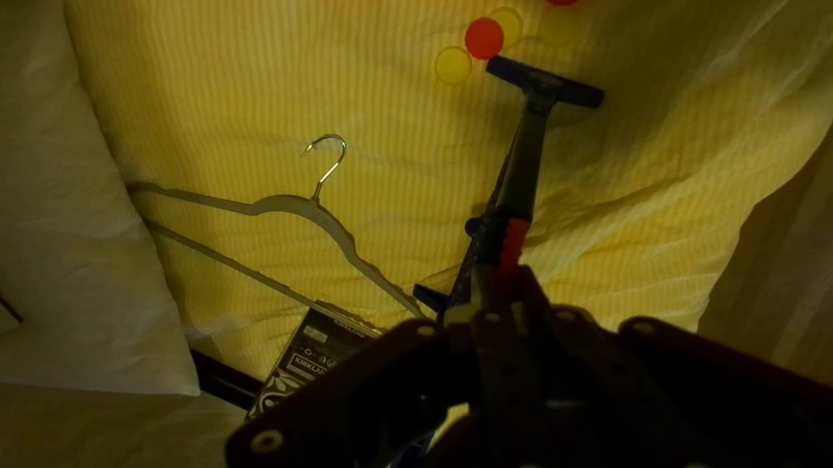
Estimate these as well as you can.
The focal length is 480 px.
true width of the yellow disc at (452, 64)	3.2 cm
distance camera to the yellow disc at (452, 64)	40.9 cm
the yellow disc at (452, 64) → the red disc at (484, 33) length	3.6 cm
